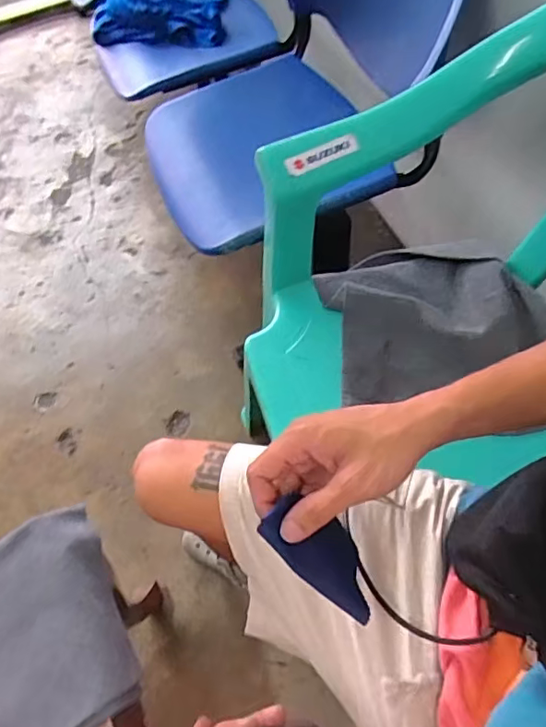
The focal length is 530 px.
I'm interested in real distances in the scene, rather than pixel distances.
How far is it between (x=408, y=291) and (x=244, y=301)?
0.569 m

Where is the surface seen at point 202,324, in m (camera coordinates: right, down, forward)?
(-0.173, -0.095, 1.301)

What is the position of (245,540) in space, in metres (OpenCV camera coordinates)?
(-0.027, 0.175, 0.533)

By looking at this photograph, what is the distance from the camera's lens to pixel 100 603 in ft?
1.776

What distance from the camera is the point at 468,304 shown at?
75.2 cm

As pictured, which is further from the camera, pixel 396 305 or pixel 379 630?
pixel 396 305

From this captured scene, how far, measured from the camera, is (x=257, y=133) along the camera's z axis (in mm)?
972

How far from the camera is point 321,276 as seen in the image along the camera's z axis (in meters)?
0.829

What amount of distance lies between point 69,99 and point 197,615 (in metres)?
1.687

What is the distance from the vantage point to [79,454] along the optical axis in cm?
115.4

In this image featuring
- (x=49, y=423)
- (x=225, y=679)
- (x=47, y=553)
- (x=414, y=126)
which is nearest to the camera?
(x=47, y=553)

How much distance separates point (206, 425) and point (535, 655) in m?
0.895

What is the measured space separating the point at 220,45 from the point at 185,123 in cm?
28.2

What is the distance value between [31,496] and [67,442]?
0.130m

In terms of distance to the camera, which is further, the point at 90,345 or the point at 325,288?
the point at 90,345

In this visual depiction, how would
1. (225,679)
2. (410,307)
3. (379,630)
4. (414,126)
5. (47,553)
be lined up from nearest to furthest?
(379,630) < (47,553) < (414,126) < (410,307) < (225,679)

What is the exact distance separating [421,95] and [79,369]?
94.3 centimetres

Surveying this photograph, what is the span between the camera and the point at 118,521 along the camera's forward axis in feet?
3.558

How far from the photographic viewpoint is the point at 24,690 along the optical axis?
1.575ft

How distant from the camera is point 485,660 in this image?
1.431 ft

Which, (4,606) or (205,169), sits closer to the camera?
(4,606)

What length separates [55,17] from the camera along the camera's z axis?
2039 millimetres

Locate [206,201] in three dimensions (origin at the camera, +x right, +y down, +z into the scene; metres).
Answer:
(-0.123, -0.299, 0.976)
